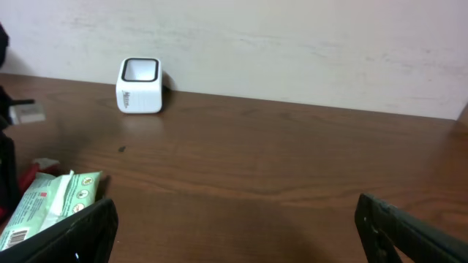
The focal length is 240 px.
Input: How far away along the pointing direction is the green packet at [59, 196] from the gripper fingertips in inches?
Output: 5.4 inches forward.
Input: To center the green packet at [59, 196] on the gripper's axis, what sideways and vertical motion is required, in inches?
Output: Move the gripper 7.7 inches to the left and 4.2 inches down.
